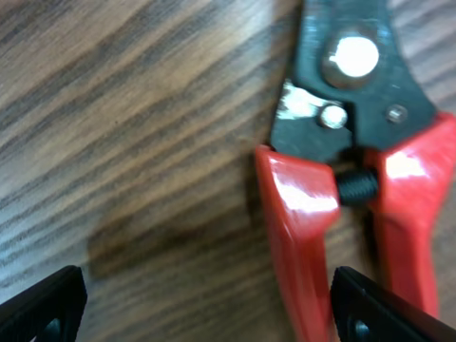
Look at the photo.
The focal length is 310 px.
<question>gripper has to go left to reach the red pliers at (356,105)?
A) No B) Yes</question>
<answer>A</answer>
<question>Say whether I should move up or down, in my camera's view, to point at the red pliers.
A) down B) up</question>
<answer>B</answer>
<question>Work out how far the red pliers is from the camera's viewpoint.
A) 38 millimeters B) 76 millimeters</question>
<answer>B</answer>
